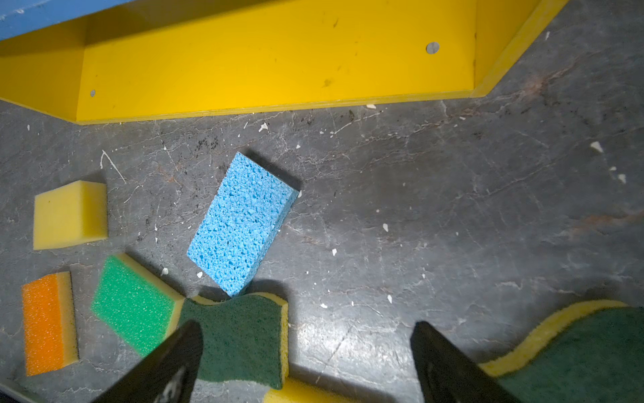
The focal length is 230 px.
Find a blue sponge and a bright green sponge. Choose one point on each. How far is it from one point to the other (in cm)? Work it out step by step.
Blue sponge: pixel (253, 200), depth ≈ 22.6 cm
Bright green sponge: pixel (137, 304), depth ≈ 25.3 cm
Offset across the image ≈ 17.4 cm
Depth offset = 25.3 - 22.6 = 2.7 cm
Straight-line distance = √(offset across the image² + depth offset²) = √(17.4² + 2.7²) = 17.6 cm
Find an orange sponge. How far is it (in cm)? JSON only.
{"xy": [48, 303], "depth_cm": 30.4}
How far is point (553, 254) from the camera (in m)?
0.162
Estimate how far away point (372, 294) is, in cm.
19.8
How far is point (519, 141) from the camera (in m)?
0.173
